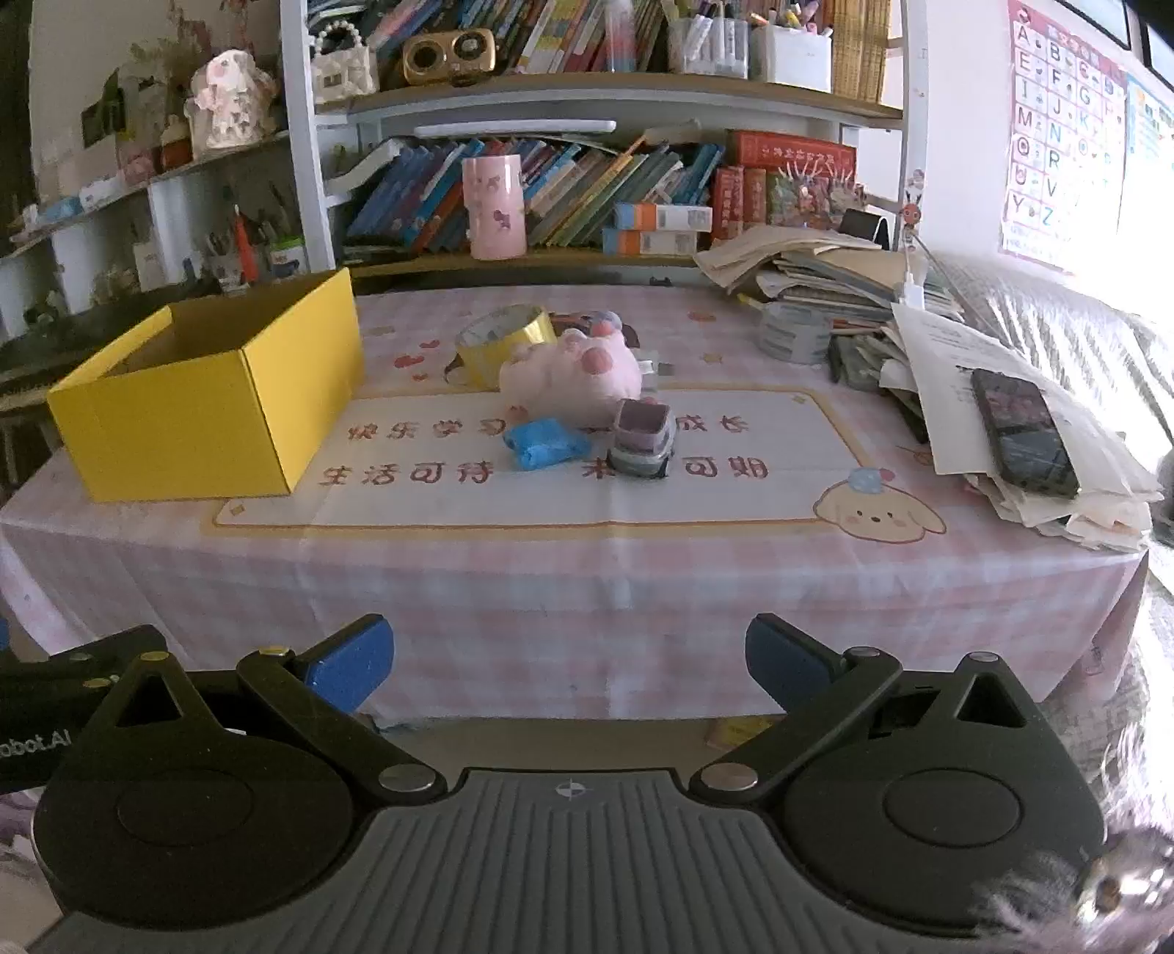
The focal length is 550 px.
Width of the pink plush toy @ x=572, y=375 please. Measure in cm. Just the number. 9.8
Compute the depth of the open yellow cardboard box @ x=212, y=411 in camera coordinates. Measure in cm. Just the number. 32.4
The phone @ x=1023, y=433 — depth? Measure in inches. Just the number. 12.7
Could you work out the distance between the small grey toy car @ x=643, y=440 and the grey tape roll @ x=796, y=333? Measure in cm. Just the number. 28.9
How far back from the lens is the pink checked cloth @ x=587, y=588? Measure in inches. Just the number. 12.4
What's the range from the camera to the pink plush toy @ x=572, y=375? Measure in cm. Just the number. 39.0
